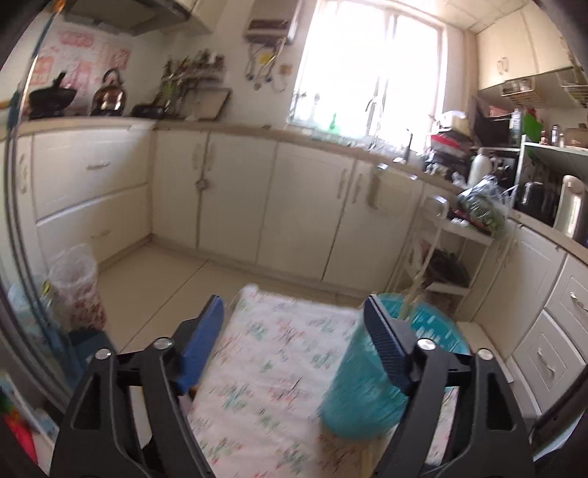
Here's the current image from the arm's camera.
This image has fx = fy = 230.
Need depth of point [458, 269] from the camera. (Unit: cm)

About 90.8 centimeters.

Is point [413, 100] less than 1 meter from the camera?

no

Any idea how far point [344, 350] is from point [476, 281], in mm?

Best guess: 949 millimeters.

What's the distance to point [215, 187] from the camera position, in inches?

43.1 inches from the camera.

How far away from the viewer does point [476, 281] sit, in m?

Approximately 0.823 meters.

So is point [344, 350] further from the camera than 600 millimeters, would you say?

no

